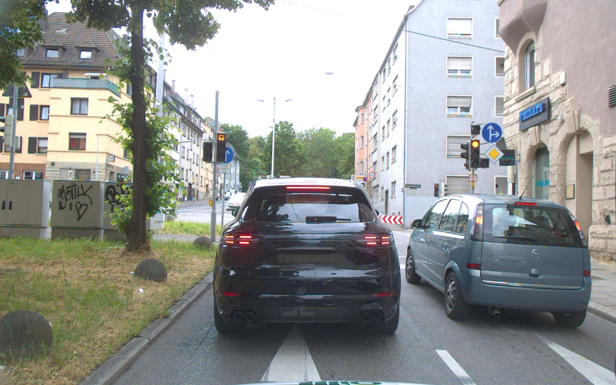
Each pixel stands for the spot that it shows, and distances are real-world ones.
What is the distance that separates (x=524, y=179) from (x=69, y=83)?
42374 millimetres

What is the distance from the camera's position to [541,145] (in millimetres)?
15792

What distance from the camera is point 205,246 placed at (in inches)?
458

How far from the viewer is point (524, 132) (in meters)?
16.6

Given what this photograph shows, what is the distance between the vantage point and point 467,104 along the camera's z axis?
36574 mm

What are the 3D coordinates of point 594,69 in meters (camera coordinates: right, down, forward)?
(6.87, -2.80, 12.64)

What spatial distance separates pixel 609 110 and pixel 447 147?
80.4 feet

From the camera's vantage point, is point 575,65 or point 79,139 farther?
point 79,139

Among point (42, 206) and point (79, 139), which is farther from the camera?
point (79, 139)

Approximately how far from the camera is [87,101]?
46.8m

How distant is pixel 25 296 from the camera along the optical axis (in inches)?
235

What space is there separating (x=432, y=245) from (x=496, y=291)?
1723 millimetres

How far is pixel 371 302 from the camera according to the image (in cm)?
486

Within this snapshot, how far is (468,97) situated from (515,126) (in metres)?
20.2

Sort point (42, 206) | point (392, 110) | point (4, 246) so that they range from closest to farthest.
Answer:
point (4, 246), point (42, 206), point (392, 110)

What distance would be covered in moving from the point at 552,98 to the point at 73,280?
1310cm

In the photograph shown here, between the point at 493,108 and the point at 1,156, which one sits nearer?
the point at 493,108

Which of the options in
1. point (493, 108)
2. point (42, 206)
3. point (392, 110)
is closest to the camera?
point (42, 206)

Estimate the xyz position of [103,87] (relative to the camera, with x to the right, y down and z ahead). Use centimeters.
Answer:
(-1891, -873, 4664)

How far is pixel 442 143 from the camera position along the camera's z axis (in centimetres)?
3632

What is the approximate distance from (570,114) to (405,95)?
24224 millimetres

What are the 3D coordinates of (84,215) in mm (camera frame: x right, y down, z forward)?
(-5411, 582, 12262)

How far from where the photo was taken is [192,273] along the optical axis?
880 centimetres
